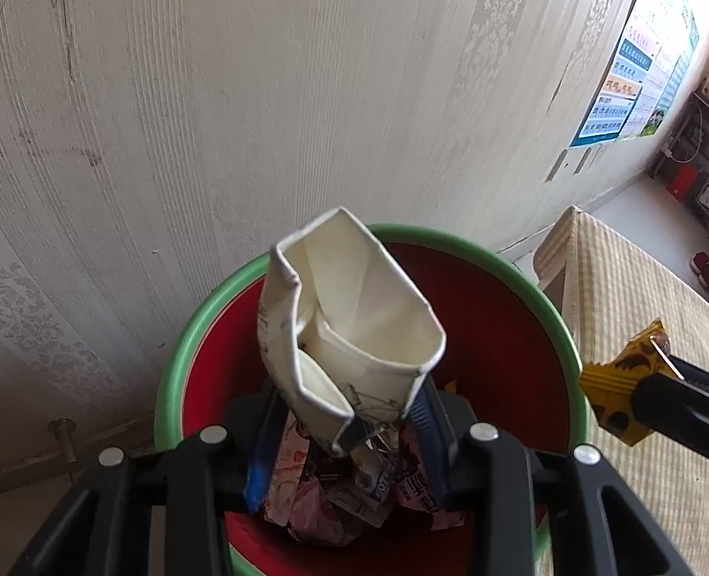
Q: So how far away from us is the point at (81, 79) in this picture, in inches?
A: About 5.4 inches.
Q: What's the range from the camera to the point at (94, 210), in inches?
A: About 8.3 inches.
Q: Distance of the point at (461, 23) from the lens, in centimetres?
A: About 25.8 centimetres.
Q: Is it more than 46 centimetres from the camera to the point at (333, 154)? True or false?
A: False.
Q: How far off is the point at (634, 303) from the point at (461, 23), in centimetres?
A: About 32.6 centimetres.
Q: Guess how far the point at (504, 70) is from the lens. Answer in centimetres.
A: About 33.8 centimetres.
